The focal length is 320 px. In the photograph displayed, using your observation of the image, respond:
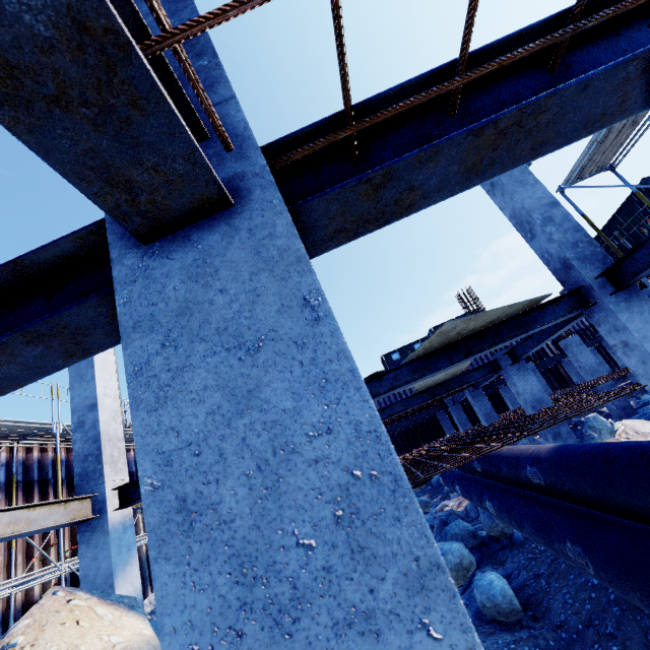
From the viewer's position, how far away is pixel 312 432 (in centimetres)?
77

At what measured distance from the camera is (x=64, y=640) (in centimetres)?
246

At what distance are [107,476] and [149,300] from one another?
269 inches

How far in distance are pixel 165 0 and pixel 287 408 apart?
217 centimetres

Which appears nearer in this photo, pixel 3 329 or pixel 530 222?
pixel 3 329

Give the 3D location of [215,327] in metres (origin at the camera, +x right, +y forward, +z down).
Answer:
(-0.31, 0.92, 0.01)

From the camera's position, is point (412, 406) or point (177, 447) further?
point (412, 406)

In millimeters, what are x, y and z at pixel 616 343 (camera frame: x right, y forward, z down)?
(5099, 5676, 328)

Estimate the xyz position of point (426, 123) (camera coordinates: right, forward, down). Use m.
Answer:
(0.44, 1.42, -0.88)

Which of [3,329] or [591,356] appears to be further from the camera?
[591,356]

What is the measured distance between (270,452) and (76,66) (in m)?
0.90

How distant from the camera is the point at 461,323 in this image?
5.00 m

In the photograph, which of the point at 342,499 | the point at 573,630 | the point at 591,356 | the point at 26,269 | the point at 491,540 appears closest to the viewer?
the point at 342,499

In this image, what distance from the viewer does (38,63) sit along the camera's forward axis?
619 mm

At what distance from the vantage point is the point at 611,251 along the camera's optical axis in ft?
69.8

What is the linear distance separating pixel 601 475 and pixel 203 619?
3917mm

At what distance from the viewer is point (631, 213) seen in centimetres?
1858

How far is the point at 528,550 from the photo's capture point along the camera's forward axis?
7066mm

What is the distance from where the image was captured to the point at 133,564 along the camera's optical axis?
5828mm

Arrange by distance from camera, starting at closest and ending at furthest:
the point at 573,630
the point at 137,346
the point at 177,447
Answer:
the point at 177,447 < the point at 137,346 < the point at 573,630

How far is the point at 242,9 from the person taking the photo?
2.67ft

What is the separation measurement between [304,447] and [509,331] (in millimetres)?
6179

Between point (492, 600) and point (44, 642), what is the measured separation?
6.60m
